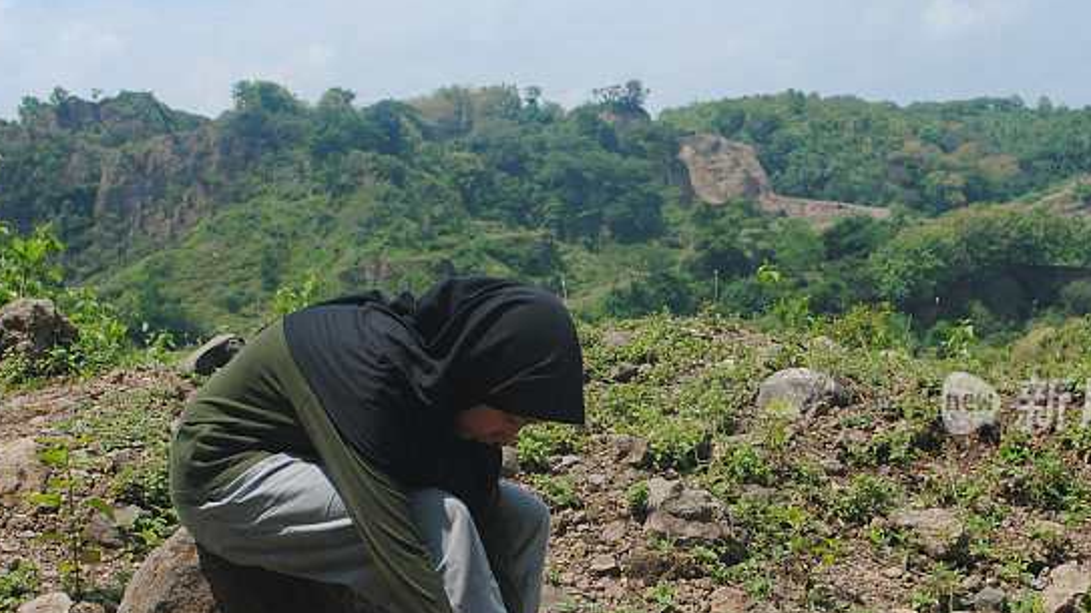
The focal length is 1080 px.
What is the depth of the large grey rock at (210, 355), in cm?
568.8
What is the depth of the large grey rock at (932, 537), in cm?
494.1
